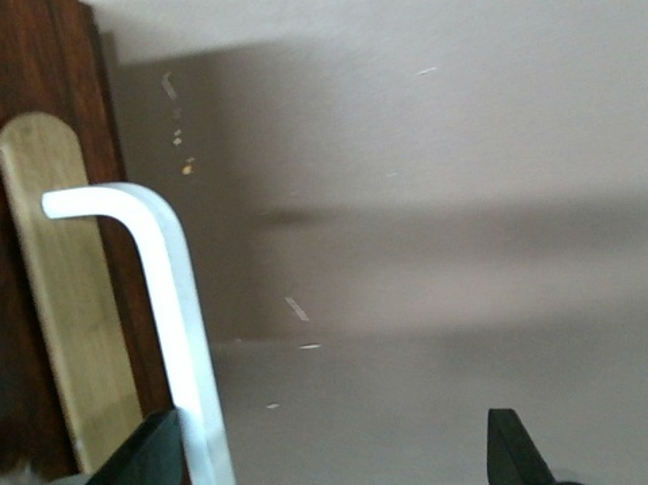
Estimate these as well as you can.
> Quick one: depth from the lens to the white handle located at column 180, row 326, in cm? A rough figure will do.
15 cm
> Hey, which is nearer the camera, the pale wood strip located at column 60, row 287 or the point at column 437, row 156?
the pale wood strip located at column 60, row 287
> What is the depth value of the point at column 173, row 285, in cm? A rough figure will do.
15 cm
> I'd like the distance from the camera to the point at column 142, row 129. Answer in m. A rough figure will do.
0.30 m
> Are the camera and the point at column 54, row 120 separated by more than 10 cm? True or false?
true
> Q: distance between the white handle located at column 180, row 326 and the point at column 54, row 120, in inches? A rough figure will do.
3 in
